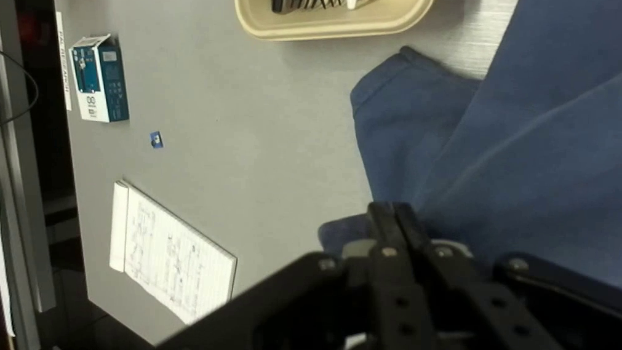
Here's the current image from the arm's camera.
Q: At what distance from the camera does the beige tray at [333, 30] appear, in meters? Just the number.
A: 0.284
Q: distance from camera to the notepad at [173, 253], in meters? Just the number.
A: 0.529
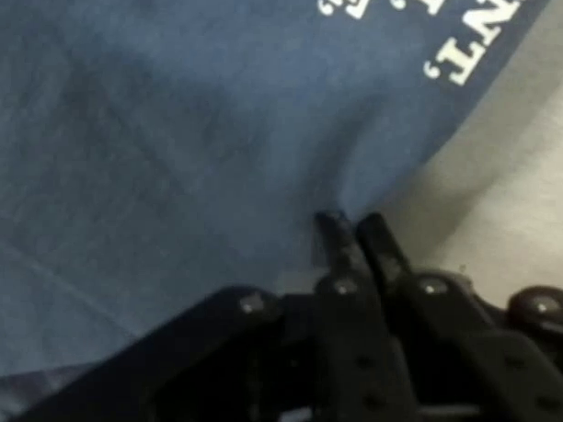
Q: At what distance from the camera does the shirt at [72, 68] appear, in meters? Just the number.
A: 0.161
Q: distance from camera to pixel [241, 327], in meters? Just the number.
A: 0.114
